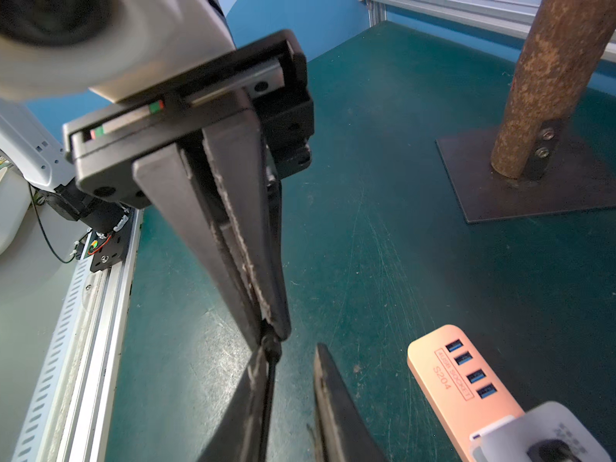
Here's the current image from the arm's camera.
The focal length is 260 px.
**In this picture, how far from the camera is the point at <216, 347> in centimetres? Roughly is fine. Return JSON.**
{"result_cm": 31}

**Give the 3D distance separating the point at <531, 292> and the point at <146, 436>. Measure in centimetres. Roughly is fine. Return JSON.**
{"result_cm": 41}

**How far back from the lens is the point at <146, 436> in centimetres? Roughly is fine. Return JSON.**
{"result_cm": 28}

